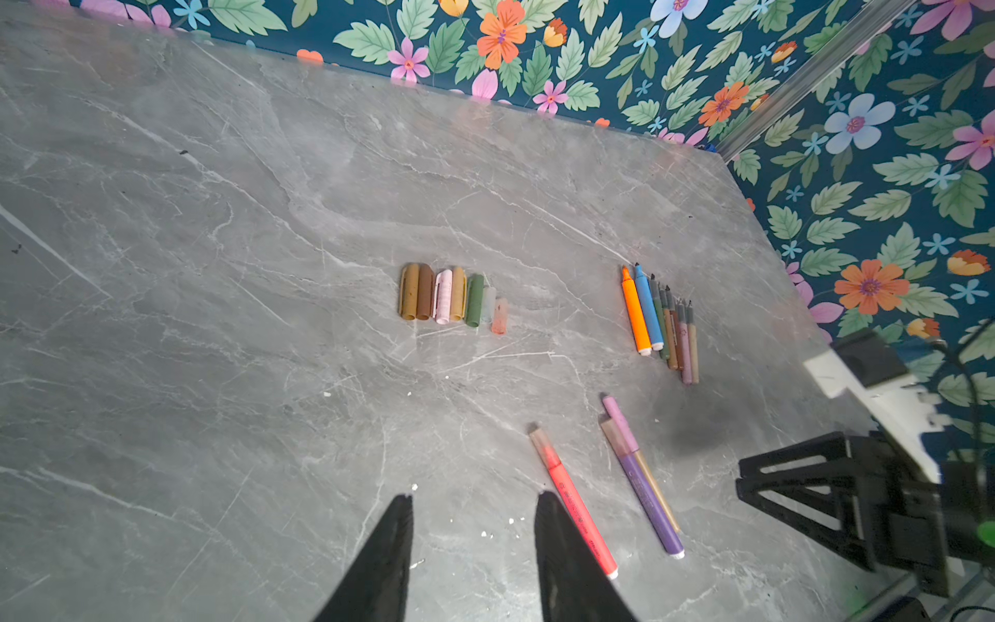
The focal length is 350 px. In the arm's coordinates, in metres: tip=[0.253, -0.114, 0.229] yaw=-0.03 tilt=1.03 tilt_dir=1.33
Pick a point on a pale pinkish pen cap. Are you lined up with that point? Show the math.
Pale pinkish pen cap: pixel (609, 403)
Spot straight below the gripper: (380, 527)
Gap right in the image ~ 0.232 m
Gap up in the image ~ 0.110 m
Image right, in the arm's axes = (cos(yaw), sin(yaw)) = (cos(-0.03), sin(-0.03)) = (1.000, -0.030)
Image up, in the arm's axes = (-sin(yaw), cos(yaw)) = (0.030, 1.000)
Move = gap right * image right + gap up * image up = 0.232 * (1.000, -0.030) + 0.110 * (0.030, 1.000) = (0.235, 0.103) m
Goal = tip + move = (0.253, -0.114) + (0.235, 0.103) = (0.488, -0.011) m
Length of the move = sqrt(0.235**2 + 0.103**2) = 0.257 m
Lined up (within 0.02 m)? 0.257 >= 0.02, so no
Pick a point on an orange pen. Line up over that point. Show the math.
Orange pen: pixel (640, 333)
Spot straight below the gripper: (380, 527)
Gap right in the image ~ 0.295 m
Gap up in the image ~ 0.197 m
Image right, in the arm's axes = (cos(yaw), sin(yaw)) = (cos(-0.03), sin(-0.03)) = (1.000, -0.030)
Image up, in the arm's axes = (-sin(yaw), cos(yaw)) = (0.030, 1.000)
Move = gap right * image right + gap up * image up = 0.295 * (1.000, -0.030) + 0.197 * (0.030, 1.000) = (0.301, 0.188) m
Goal = tip + move = (0.253, -0.114) + (0.301, 0.188) = (0.554, 0.074) m
Length of the move = sqrt(0.301**2 + 0.188**2) = 0.355 m
Already lined up (within 0.02 m)? 0.355 >= 0.02, so no
